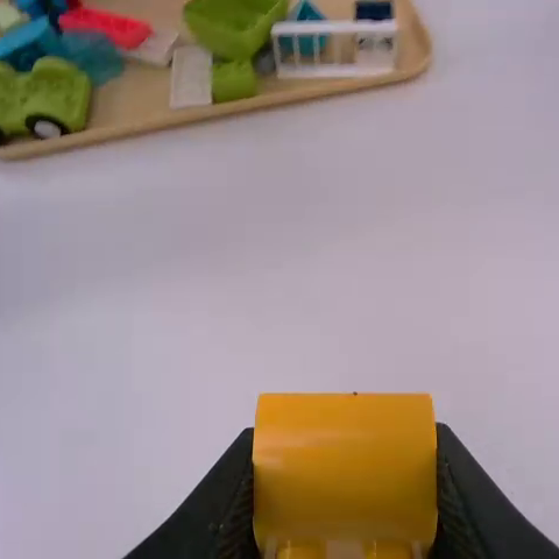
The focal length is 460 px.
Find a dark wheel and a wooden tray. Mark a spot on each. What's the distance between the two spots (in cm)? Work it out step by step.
Dark wheel: at (44, 127), depth ≈ 33.2 cm
Wooden tray: at (131, 105), depth ≈ 36.7 cm
Difference across the image ≈ 5.6 cm
Depth difference = 36.7 − 33.2 = 3.5 cm
Straight-line distance = √(difference across the image² + depth difference²) = √(5.6² + 3.5²) = 6.6 cm
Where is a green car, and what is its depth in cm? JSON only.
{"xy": [42, 101], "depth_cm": 33.0}
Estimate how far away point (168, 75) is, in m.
0.38
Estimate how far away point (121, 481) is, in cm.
25.1
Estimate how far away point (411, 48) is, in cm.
38.9
